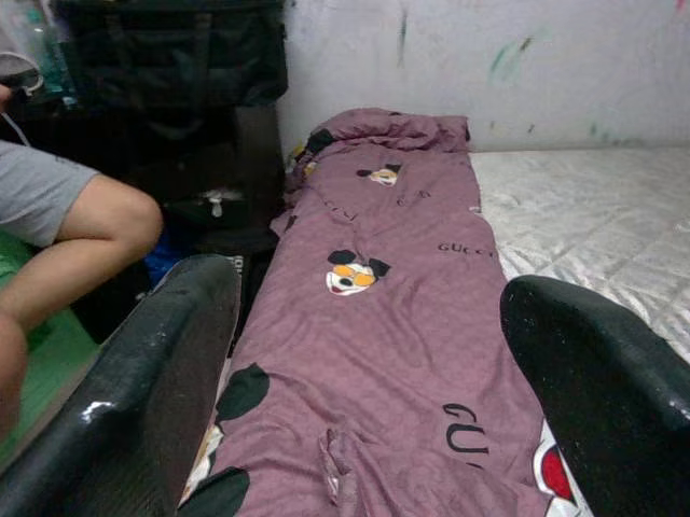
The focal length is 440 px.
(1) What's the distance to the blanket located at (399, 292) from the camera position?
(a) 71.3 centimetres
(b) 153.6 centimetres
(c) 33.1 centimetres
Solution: (a) 71.3 centimetres
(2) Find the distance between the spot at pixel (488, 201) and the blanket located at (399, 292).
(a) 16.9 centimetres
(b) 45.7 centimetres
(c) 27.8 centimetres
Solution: (b) 45.7 centimetres
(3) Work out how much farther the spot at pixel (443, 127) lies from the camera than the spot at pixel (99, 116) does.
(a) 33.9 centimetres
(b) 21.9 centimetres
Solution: (b) 21.9 centimetres
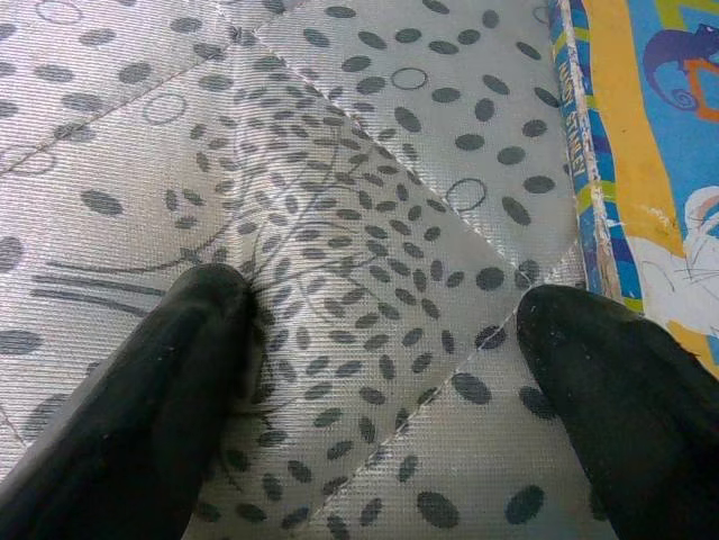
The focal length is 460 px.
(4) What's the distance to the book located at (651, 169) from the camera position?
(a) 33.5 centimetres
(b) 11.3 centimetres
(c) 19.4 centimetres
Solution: (b) 11.3 centimetres
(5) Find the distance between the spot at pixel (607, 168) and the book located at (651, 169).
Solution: 1.2 centimetres
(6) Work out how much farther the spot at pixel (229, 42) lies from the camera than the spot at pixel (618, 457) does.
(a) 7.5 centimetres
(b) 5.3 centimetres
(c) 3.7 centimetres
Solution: (b) 5.3 centimetres
